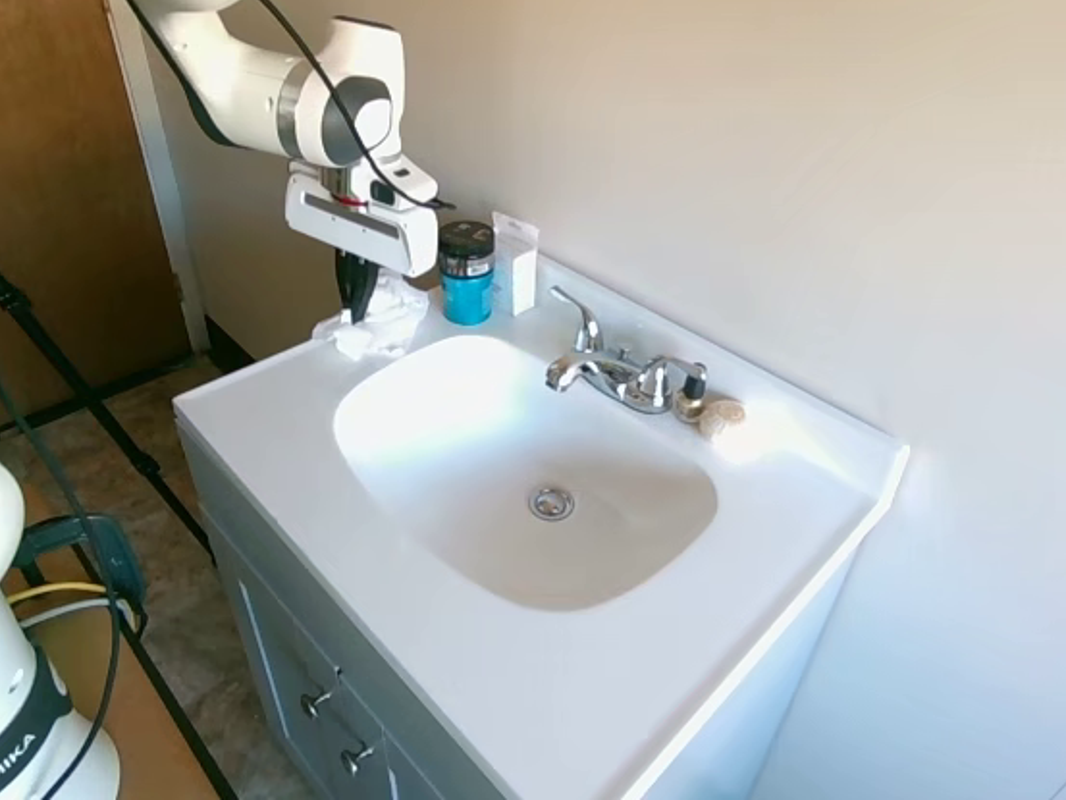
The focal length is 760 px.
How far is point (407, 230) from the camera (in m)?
0.809
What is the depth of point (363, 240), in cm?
85.6
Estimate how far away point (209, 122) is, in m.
0.715
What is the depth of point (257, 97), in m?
0.689
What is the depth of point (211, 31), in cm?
65.9
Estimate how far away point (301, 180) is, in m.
0.870
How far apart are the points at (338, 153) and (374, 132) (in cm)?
4.9
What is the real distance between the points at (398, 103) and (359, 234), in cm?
15.3
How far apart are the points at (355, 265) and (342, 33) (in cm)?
26.3
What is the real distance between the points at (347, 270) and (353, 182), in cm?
13.2
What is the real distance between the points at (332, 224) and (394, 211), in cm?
10.6
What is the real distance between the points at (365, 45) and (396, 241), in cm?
20.4
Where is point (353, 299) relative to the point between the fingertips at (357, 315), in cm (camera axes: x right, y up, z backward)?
0.1, 1.8, 2.4
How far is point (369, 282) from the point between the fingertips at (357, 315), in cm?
5.5
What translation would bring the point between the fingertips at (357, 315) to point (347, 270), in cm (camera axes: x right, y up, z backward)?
-0.3, 5.1, 3.8
